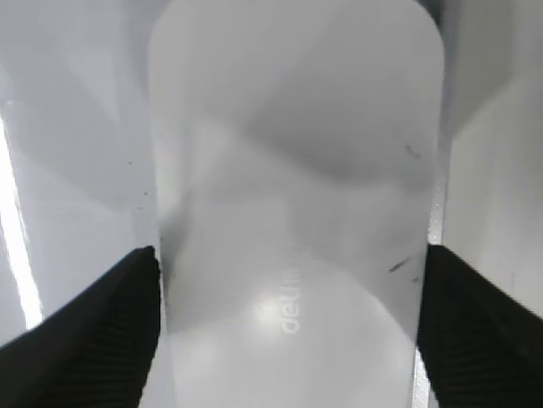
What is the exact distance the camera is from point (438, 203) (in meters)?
0.15

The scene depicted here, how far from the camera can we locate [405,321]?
11.5cm

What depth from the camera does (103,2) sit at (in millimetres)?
126

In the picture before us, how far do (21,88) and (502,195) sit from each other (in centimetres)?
14.1

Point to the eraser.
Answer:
(293, 204)

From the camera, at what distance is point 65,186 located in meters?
0.15

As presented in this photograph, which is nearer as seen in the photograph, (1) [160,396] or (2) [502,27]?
(2) [502,27]

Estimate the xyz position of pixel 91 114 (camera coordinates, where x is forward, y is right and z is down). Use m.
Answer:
(0.138, -0.050, -0.025)

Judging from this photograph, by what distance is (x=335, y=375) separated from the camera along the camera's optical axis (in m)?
0.12

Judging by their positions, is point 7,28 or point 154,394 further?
point 154,394

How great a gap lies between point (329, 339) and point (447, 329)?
1.14 inches

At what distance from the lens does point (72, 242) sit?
15.5cm

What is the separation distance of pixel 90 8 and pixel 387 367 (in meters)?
0.12

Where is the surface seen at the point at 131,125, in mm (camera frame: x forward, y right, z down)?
(139, -39, -22)

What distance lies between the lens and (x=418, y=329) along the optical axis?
11.7 cm

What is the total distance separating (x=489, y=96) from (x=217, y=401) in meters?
0.11

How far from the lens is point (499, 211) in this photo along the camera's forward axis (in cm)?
14.7

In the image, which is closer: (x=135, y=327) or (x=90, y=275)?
(x=135, y=327)
